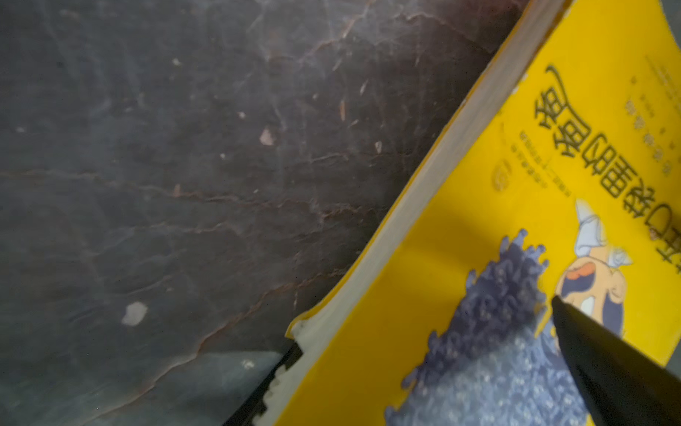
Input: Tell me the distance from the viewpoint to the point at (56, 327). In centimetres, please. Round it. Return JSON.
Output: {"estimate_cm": 7}
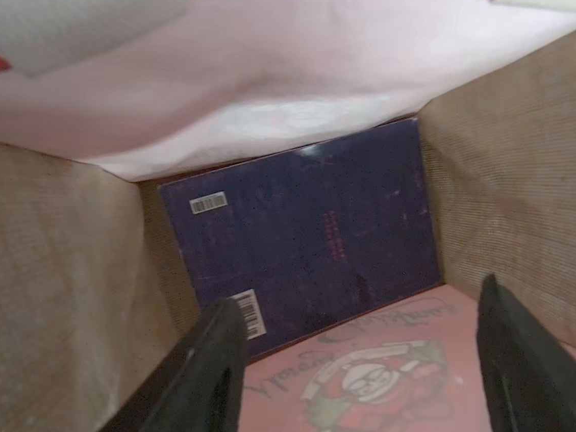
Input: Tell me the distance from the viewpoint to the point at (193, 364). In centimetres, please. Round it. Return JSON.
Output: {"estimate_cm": 8}
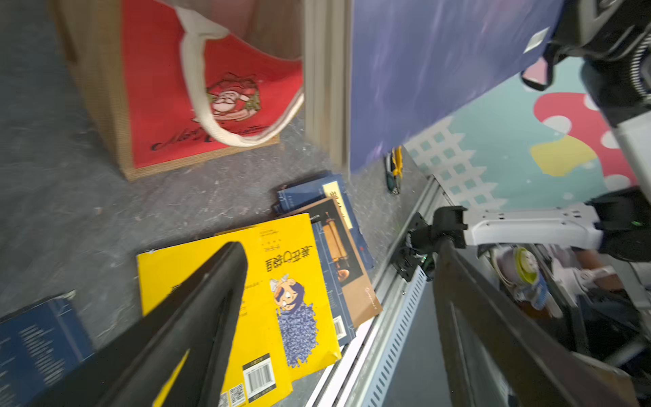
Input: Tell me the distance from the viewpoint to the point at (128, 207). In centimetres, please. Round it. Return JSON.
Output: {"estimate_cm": 31}
